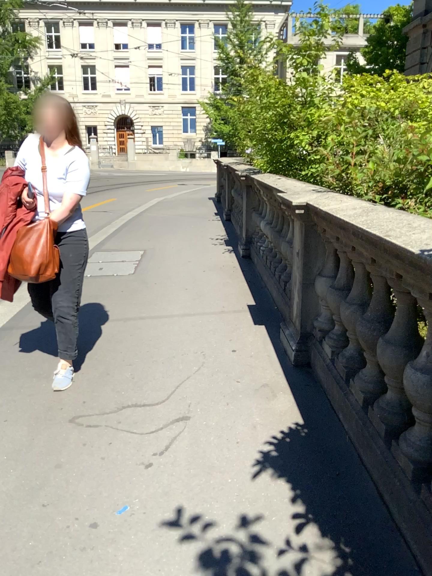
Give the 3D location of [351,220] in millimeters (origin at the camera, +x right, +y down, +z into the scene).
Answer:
(565, -277, 2012)

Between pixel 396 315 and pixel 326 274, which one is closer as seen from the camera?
pixel 396 315

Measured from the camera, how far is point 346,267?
260 centimetres

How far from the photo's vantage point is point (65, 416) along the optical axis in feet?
8.34

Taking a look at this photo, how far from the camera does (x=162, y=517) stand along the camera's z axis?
72.2 inches

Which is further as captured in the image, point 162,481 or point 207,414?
point 207,414

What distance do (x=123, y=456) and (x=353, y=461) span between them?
1.04 meters

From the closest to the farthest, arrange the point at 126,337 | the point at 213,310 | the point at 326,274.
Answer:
the point at 326,274 < the point at 126,337 < the point at 213,310

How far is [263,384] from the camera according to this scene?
2.83 meters

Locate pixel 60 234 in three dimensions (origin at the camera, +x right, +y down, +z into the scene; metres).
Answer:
(-0.92, -0.31, 2.81)

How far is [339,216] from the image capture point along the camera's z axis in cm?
216

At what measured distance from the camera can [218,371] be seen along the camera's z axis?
3.02 m

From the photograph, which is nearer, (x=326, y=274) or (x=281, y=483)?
(x=281, y=483)

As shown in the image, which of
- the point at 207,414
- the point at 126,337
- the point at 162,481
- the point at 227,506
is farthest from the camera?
the point at 126,337

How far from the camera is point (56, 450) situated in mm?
2268

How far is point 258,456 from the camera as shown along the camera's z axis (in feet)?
7.12

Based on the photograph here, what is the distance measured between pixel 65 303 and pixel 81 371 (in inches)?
19.4

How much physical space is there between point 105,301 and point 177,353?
1.45m

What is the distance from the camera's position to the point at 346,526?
176 centimetres

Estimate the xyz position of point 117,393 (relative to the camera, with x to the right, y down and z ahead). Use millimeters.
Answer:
(-578, 622, 2766)

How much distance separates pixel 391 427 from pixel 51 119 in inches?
93.4

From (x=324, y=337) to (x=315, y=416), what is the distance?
56 cm

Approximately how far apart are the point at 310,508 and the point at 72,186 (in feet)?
6.90
